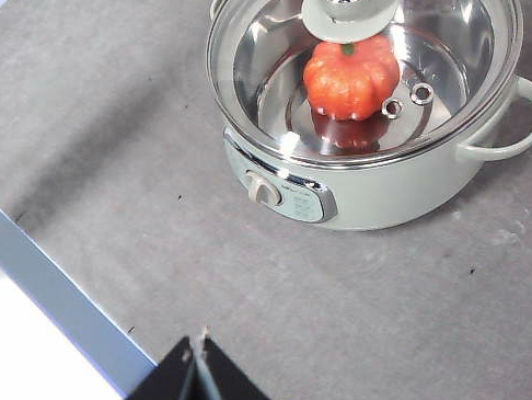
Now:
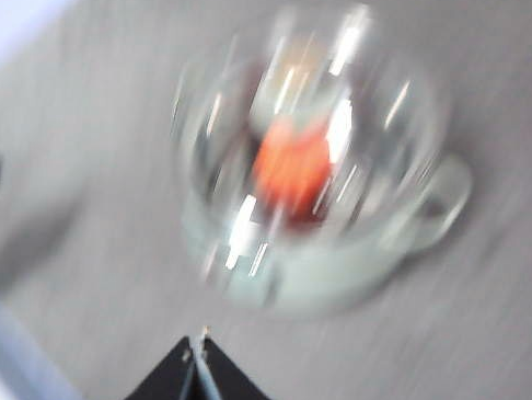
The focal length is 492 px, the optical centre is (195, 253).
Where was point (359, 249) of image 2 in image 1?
[428, 169]
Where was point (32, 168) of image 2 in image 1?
[63, 93]
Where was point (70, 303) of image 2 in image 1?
[110, 235]
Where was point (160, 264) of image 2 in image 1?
[202, 193]
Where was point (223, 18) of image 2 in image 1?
out of view
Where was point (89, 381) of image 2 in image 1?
[133, 314]
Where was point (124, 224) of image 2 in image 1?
[162, 150]
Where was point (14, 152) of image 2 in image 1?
[44, 77]
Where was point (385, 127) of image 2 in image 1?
[460, 25]
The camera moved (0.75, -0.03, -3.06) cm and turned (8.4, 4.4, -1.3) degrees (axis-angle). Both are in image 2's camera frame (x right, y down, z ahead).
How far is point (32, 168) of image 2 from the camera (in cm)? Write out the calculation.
Same point in image 1: (63, 93)
Lens distortion: small
Without the rotation = (63, 93) rotated by (-8.4, -4.4, 1.3) degrees = (30, 164)
Shift in y = 164 − 168 = -4 px, too small to triangulate
Depth ≈ 71.0 cm
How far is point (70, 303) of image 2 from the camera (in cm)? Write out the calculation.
Same point in image 1: (110, 235)
Lens distortion: small
Without the rotation = (110, 235) rotated by (-8.4, -4.4, 1.3) degrees = (69, 305)
Shift in y = 305 − 303 = 2 px, too small to triangulate
Depth ≈ 58.7 cm
